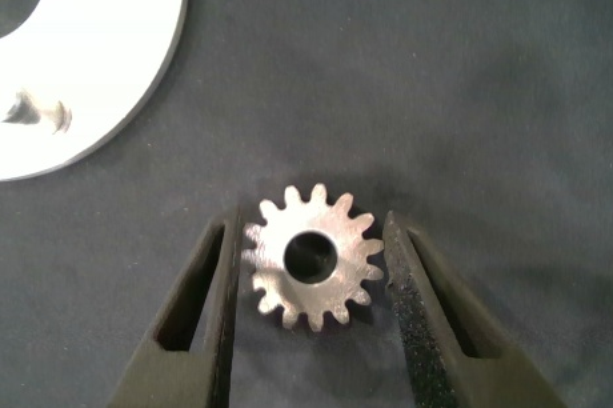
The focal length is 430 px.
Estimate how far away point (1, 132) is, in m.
0.14
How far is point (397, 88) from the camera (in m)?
0.15
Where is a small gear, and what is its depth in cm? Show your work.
Location: (304, 286)
Endpoints: (293, 187), (331, 312)
Size in the image = √((331 − 293)² + (312 − 187)²) = 131 px
Real size ≈ 4.2 cm
Distance = focal length × real size ÷ size in the image = 430 × 4.2 ÷ 131 = 13.8 cm
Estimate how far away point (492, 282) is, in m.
0.15
